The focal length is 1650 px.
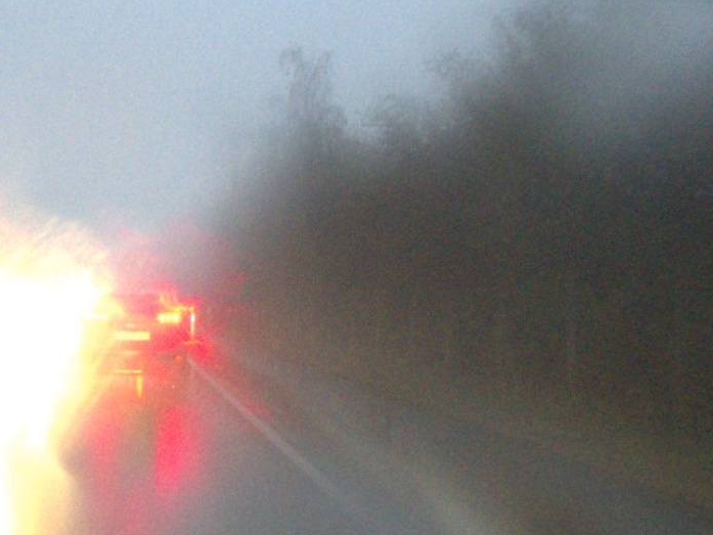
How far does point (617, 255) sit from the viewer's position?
1005 inches

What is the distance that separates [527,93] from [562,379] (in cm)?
574

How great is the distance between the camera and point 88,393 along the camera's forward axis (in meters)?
24.3

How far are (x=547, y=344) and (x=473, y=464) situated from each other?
57.8ft

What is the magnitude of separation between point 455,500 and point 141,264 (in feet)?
39.5

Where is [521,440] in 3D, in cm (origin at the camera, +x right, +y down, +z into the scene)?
(206, 208, 2121)

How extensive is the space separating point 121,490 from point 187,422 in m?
1.39

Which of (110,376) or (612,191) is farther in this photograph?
(612,191)

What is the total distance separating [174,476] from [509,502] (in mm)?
12732

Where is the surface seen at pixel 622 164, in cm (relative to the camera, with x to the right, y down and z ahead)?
(437, -163, 2820)

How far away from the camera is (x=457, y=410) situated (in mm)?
25721

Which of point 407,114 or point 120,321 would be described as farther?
point 407,114

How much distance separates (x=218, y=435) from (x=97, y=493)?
1990 millimetres

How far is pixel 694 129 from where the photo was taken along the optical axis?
23.5 m

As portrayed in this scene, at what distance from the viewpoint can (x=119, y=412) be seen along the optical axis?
2456 cm

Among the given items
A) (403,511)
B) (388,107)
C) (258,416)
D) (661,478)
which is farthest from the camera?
(388,107)

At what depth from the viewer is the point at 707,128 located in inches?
910

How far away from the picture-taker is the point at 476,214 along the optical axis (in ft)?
113

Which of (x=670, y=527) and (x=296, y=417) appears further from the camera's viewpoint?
(x=296, y=417)

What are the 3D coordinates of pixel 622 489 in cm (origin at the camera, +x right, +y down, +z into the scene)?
(254, 205, 1635)

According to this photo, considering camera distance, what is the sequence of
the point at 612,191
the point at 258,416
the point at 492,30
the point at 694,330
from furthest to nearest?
the point at 492,30
the point at 612,191
the point at 694,330
the point at 258,416

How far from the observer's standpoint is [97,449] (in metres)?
24.3

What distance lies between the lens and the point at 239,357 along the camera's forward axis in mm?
24574
